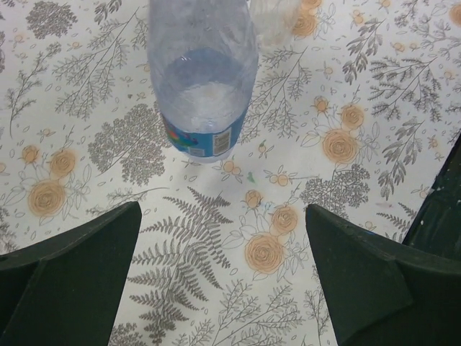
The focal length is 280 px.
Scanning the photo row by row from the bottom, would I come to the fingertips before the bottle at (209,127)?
Yes.

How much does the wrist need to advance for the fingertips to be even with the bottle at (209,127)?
Roughly 4.8 cm.

